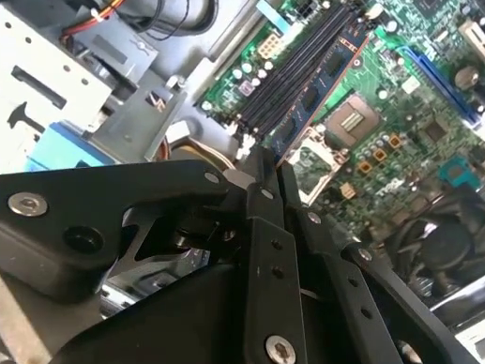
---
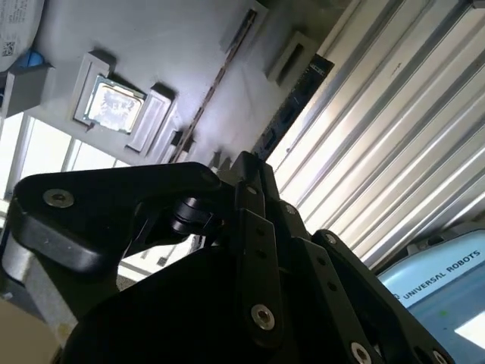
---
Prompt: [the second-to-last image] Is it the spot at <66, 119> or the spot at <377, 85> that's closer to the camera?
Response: The spot at <66, 119>

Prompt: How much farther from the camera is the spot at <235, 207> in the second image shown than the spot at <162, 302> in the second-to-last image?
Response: 1.1 inches

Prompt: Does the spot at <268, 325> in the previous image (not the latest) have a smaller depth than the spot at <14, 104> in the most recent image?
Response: Yes

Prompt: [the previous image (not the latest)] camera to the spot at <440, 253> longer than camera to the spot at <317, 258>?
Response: Yes

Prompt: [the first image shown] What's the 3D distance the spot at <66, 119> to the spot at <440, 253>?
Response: ~11.3 inches

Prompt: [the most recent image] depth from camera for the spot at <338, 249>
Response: ~4.3 inches

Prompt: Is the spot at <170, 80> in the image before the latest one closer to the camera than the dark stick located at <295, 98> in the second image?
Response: No

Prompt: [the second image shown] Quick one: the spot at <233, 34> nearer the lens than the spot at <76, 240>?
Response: No

